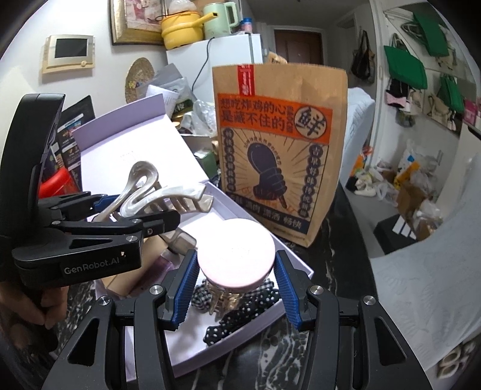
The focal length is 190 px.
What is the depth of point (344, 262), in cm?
22.3
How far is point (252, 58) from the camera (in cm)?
70.1
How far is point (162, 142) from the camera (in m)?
0.329
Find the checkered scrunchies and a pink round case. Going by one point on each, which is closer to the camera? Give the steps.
Checkered scrunchies: pixel (240, 312), depth ~ 16.7 cm
Pink round case: pixel (237, 255), depth ~ 10.9 cm
Compare the depths: 10.9 < 16.7
Answer: pink round case
